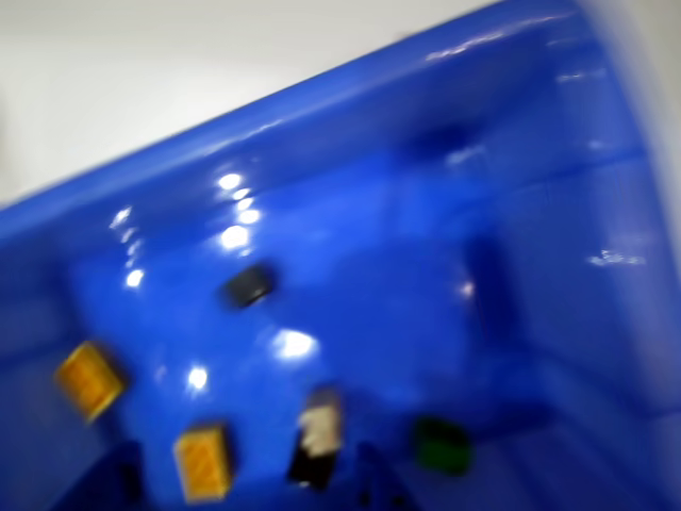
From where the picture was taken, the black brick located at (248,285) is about 14.8 cm away.
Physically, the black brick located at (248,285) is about 2.3 cm in length.
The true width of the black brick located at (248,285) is 1.3 cm.
